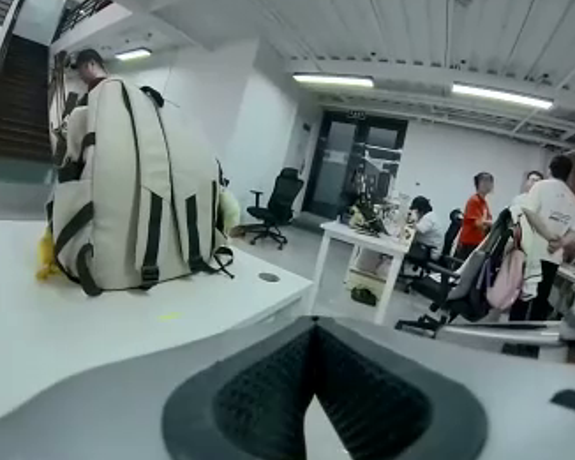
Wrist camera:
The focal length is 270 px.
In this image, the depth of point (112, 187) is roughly 16 in.
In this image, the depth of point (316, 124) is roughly 190 in.
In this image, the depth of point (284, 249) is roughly 148 in.
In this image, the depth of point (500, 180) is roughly 144 in.
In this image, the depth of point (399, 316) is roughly 90 in.
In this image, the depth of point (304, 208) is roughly 202 in.
